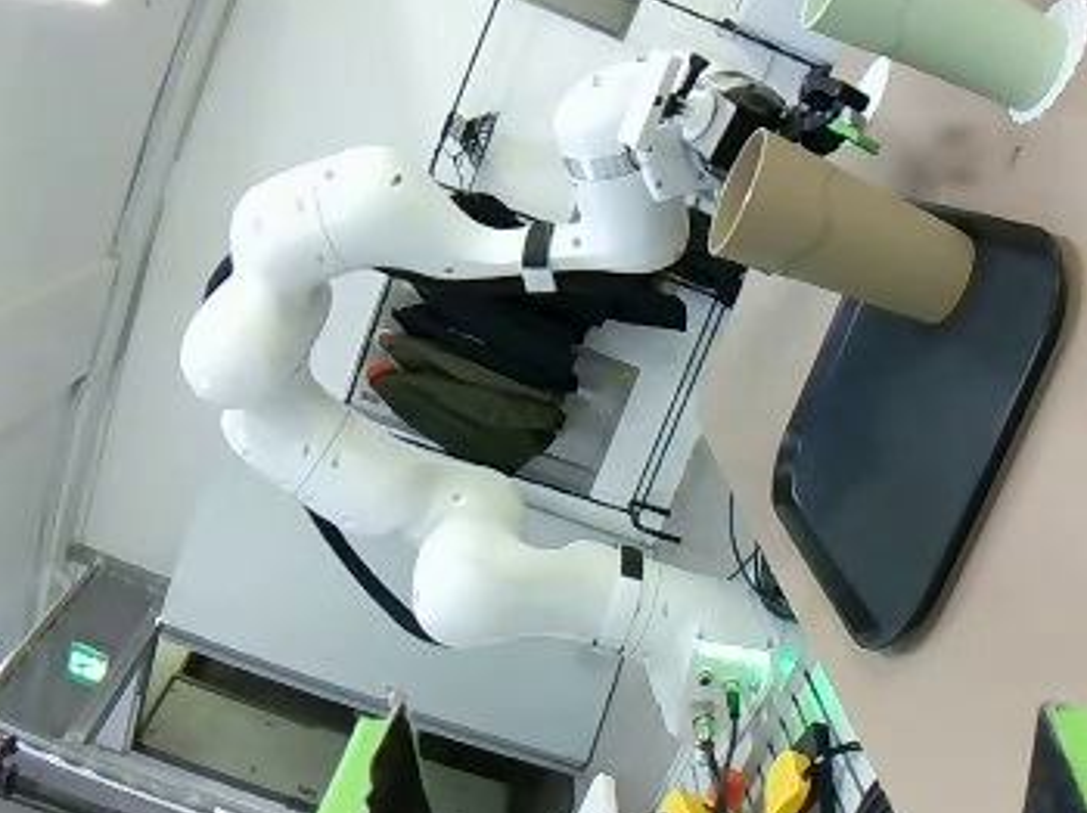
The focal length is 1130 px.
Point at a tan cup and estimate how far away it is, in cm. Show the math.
Position in the image: (799, 215)
Opposite edges: (724, 188), (966, 276)
Size in pixels = √((966 - 724)² + (276 - 188)²) = 258 px
Physical size ≈ 16.3 cm
Distance = focal length · physical size / size in pixels = 1130 · 16.3 / 258 = 71.4 cm
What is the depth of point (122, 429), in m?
4.493
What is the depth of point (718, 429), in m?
1.162
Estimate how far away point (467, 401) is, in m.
4.187
